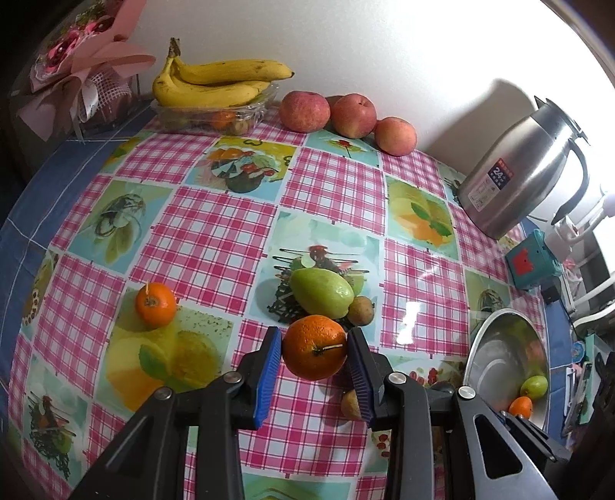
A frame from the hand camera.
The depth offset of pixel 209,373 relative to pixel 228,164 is -9.6 cm.
